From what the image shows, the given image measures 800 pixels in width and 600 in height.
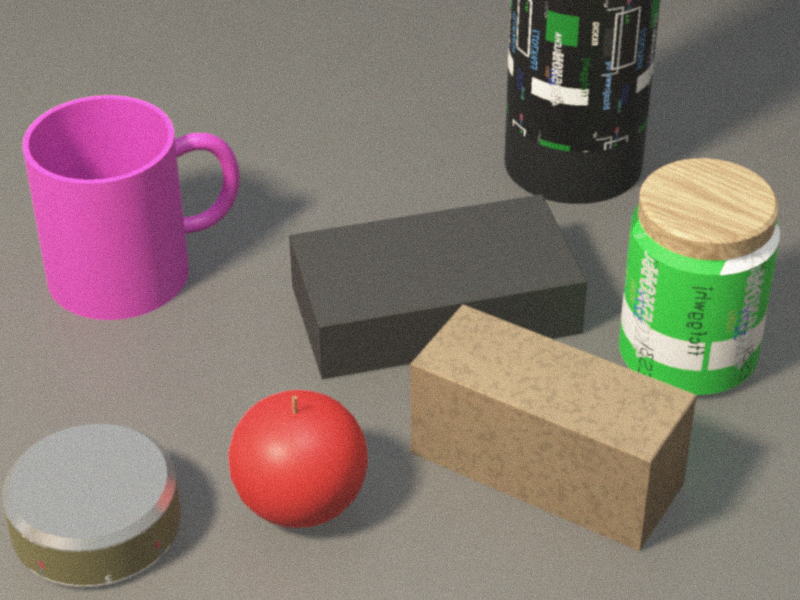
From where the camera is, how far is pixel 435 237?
39.23 inches

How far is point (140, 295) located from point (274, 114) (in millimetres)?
210

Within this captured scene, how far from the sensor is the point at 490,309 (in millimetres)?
963

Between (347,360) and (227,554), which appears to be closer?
(227,554)

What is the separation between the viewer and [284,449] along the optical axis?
0.844 metres

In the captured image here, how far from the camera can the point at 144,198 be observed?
0.960 meters

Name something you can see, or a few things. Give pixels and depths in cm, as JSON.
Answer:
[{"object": "jar", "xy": [699, 275], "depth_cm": 89.3}]

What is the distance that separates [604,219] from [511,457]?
241 millimetres

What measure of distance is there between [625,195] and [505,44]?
7.29 inches

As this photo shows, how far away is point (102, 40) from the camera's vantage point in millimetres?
1228

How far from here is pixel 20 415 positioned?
0.947m

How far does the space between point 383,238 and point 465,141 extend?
16.3cm

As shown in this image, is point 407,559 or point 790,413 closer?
point 407,559

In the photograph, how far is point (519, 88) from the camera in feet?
3.460

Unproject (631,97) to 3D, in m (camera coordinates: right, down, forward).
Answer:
(0.138, -0.120, 1.044)

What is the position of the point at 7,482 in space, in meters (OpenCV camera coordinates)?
(-0.193, 0.090, 0.864)

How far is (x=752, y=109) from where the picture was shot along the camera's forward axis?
1.160 m
